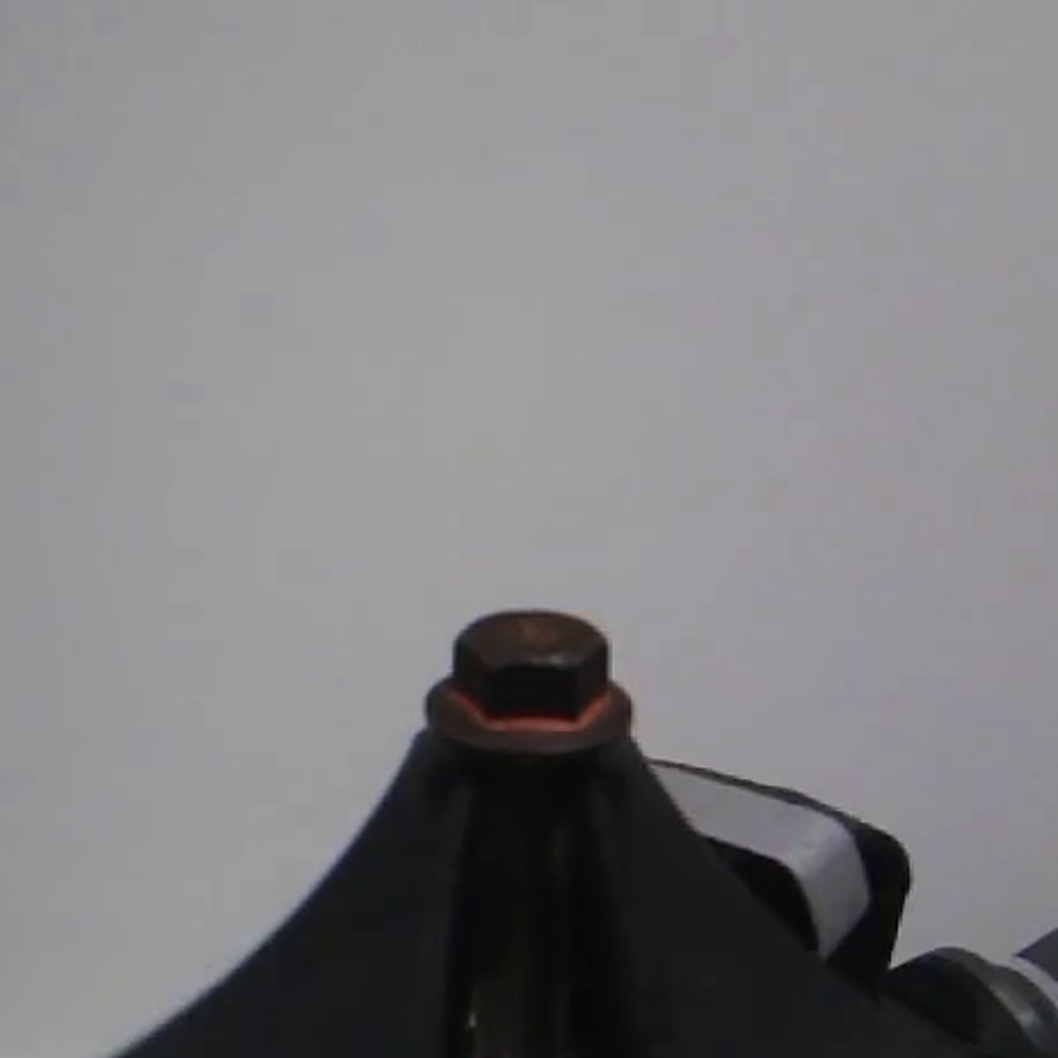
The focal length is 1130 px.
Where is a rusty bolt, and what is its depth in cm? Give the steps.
Pixel: (529, 684)
Edges: (453, 664), (608, 664)
Size in pixels = 608 − 453 = 155 px
Physical size ≈ 1.5 cm
Distance from the camera = focal length × physical size ÷ size in pixels = 1130 × 1.5 ÷ 155 = 10.9 cm
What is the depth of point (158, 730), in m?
0.686
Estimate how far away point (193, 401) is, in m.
0.656
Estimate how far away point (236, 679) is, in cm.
67.1
